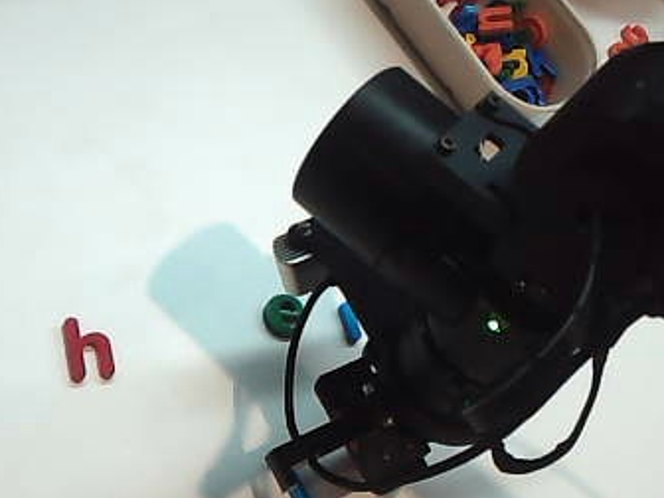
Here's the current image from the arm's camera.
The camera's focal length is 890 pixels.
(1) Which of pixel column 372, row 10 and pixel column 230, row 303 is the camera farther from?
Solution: Pixel column 372, row 10
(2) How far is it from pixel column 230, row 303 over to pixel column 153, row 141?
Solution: Roughly 10 cm
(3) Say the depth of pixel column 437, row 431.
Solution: Roughly 37 cm
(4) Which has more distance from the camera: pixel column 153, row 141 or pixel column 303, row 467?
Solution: Pixel column 153, row 141
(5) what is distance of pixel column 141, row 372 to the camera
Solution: Roughly 44 cm
